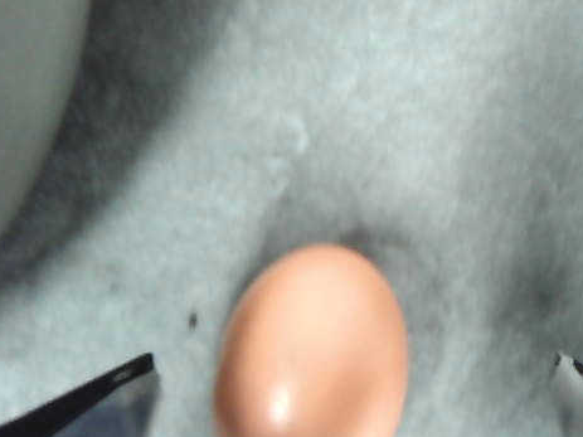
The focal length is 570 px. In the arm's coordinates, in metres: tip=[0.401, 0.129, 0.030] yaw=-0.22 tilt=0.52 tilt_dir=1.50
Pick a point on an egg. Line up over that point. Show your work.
Egg: at (310, 392)
Spot straight below the gripper: (357, 368)
Gap right in the image ≈ -0.009 m
Gap up in the image ≈ -0.004 m
Image right, in the arm's axes = (cos(yaw), sin(yaw)) = (cos(-0.22), sin(-0.22)) = (0.976, -0.218)
Image up, in the arm's axes = (-sin(yaw), cos(yaw)) = (0.218, 0.976)
Move = gap right · image right + gap up · image up = -0.009 · (0.976, -0.218) + (-0.004) · (0.218, 0.976) = (-0.010, -0.002) m
Target = tip + move = (0.401, 0.129) + (-0.010, -0.002) = (0.391, 0.127) m
Distance to move = √((-0.010)² + (-0.002)²) = 0.010 m
Lined up already (within 0.02 m)? 0.010 < 0.02, so yes
